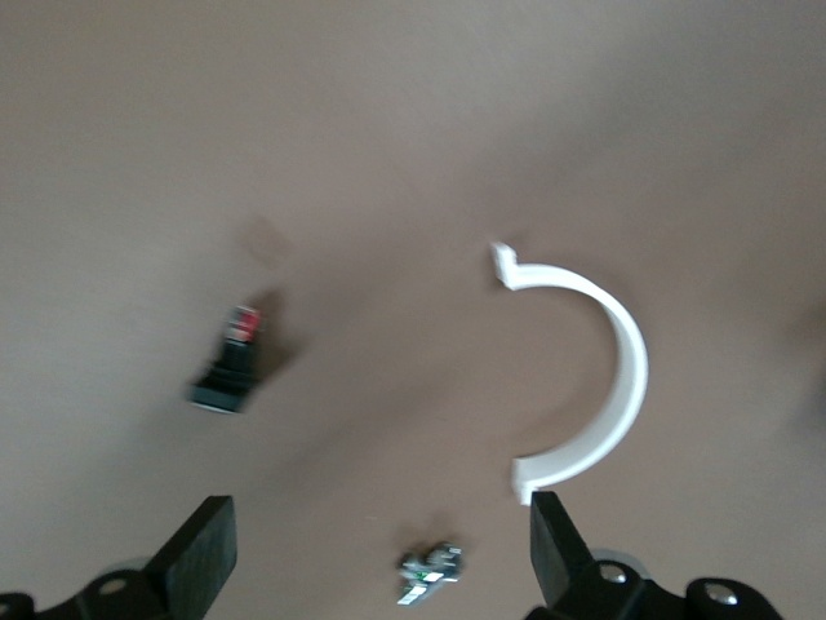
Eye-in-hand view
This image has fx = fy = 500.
Tell me whether the black orange-tipped switch at <234, 361> is left or right of the end effector.
The black orange-tipped switch at <234, 361>? left.
In gripper-forward terms, how far away is the black orange-tipped switch at <234, 361> from the tips? A rough figure will do.
Approximately 6 inches.
